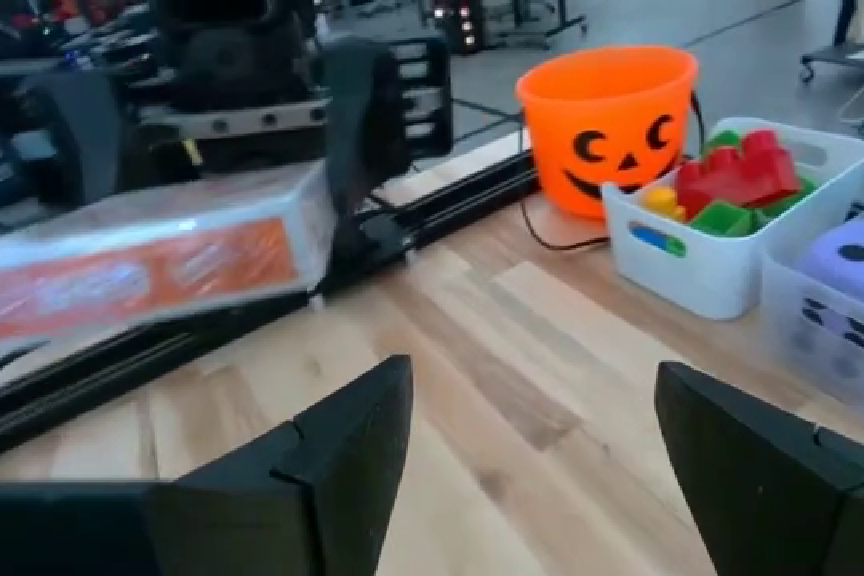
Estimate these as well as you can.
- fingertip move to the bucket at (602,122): Right by 9.2 centimetres, up by 3.3 centimetres, forward by 39.4 centimetres.
